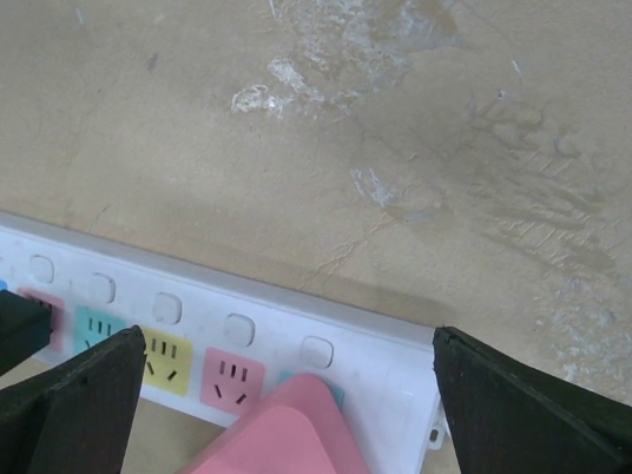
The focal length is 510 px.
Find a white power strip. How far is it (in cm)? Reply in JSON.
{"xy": [239, 331], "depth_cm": 26.2}
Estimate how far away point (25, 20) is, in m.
0.300
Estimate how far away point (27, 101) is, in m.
0.310
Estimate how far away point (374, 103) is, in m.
0.250
